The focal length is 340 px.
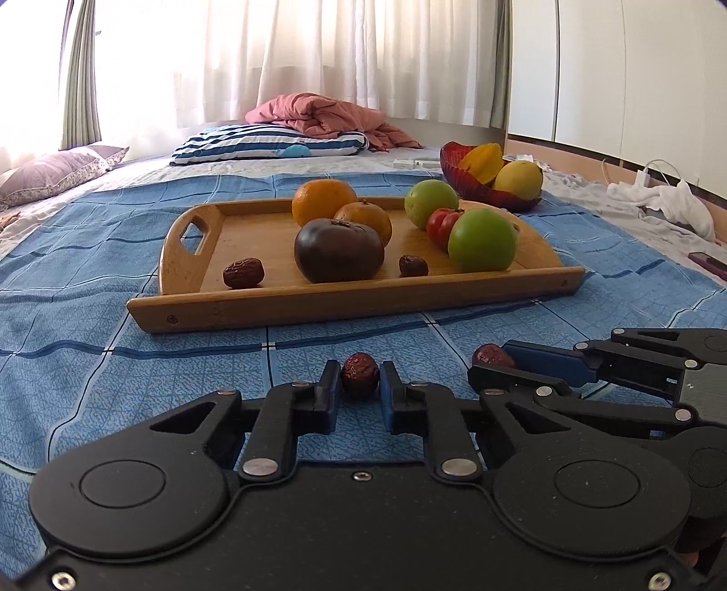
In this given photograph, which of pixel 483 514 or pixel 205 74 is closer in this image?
pixel 483 514

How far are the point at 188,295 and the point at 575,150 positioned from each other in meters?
1.605

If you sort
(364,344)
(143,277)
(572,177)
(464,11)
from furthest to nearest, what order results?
1. (464,11)
2. (572,177)
3. (143,277)
4. (364,344)

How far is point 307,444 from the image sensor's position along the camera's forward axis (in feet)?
0.450

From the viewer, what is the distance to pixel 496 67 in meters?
1.626

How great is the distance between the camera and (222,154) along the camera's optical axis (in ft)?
3.428

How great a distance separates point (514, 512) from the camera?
0.044 m

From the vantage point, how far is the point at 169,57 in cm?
118.8

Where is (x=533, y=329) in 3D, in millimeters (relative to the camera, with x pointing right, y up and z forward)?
(128, -32, 230)

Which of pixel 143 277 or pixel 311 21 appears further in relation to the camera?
pixel 311 21

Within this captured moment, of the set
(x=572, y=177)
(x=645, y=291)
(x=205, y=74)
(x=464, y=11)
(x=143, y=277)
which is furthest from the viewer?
(x=464, y=11)

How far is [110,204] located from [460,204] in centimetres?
59.2

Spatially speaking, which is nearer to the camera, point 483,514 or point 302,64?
point 483,514

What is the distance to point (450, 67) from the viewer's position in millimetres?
1589

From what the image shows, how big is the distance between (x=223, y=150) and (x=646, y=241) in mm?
1234

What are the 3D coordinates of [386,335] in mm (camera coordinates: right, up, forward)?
(15, -31, 217)

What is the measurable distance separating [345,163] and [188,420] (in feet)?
3.266

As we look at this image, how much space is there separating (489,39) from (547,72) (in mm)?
569

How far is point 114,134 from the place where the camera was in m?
1.268

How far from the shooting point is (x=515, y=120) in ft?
5.110

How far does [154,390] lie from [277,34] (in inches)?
70.04

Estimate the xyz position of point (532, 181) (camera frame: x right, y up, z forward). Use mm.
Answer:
(304, 188, 533)

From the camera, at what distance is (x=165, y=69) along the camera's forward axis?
3.980ft
